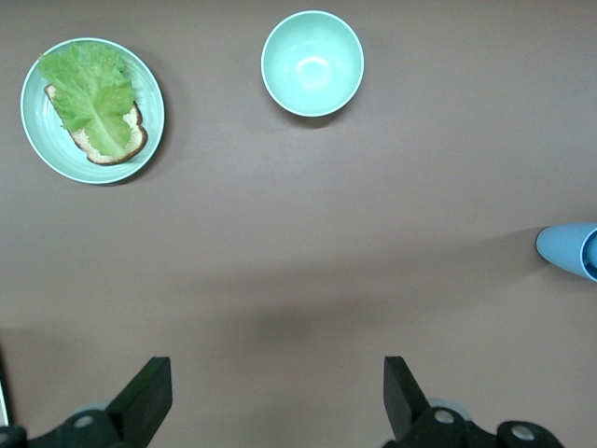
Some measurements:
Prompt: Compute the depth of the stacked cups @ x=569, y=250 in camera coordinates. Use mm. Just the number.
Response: 465

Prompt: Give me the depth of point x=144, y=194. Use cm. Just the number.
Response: 53.7

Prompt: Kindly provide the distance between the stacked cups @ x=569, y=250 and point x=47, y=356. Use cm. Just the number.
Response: 77.5

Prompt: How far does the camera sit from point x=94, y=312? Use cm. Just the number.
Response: 55.7

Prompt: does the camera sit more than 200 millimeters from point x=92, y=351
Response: yes

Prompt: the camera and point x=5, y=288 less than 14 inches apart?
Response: no

